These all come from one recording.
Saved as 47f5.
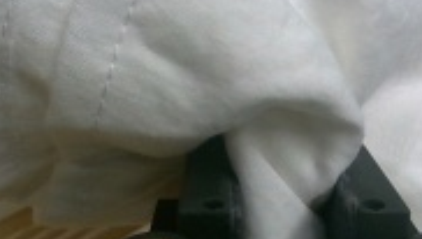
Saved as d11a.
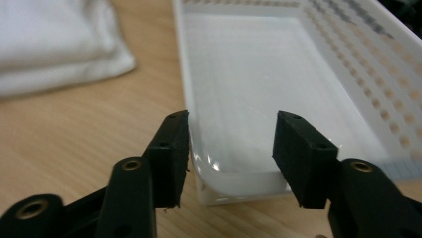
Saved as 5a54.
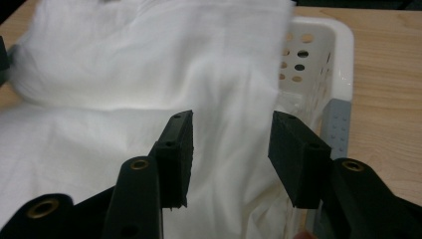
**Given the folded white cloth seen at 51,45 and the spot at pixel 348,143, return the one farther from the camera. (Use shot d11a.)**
The spot at pixel 348,143.

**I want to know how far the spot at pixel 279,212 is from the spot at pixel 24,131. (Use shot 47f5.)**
0.050 metres.

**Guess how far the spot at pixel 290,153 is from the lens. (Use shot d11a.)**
0.084 metres.

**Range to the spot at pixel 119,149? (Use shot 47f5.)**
0.096 metres.

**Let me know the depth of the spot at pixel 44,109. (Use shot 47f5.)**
0.093 metres.

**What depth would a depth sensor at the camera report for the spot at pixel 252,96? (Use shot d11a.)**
0.235 metres.

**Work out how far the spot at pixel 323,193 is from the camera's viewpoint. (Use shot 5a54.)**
0.071 metres.

